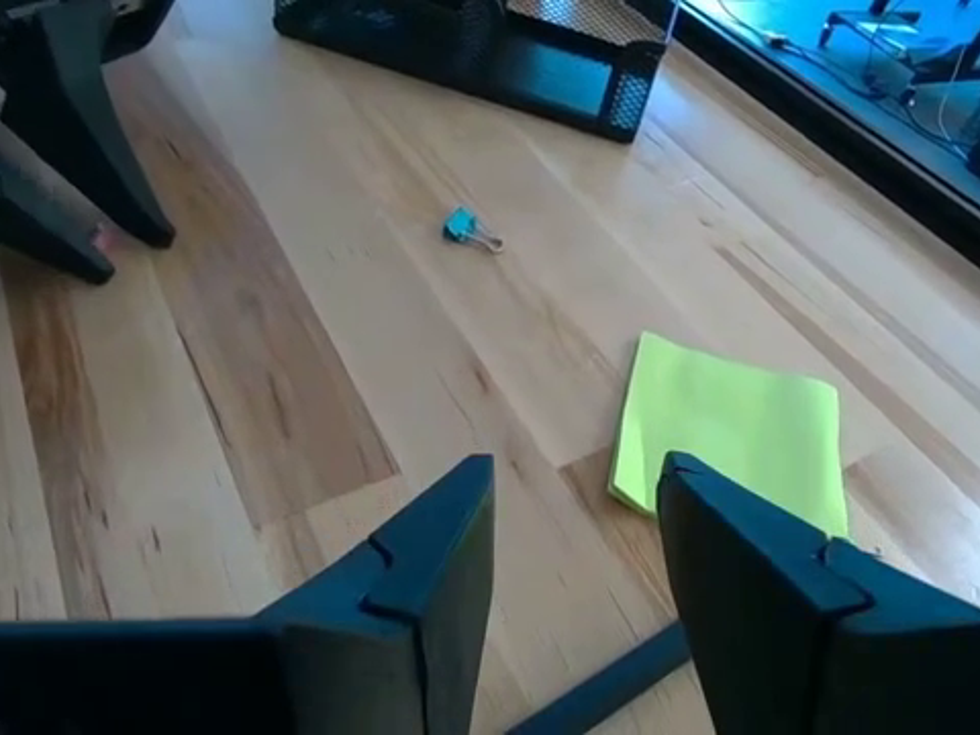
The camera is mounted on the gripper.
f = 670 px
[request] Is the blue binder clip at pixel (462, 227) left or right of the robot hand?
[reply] left
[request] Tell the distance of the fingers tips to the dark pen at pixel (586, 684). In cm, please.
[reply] around 8.4cm
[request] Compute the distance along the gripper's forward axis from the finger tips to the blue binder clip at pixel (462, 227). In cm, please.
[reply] around 18.0cm
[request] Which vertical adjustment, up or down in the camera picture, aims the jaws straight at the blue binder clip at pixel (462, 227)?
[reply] up
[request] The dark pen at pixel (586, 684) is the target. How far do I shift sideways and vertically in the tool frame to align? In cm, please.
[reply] right: 0.5cm; down: 7.7cm
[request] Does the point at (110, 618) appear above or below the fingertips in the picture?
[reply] below
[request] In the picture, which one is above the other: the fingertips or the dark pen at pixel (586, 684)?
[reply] the fingertips
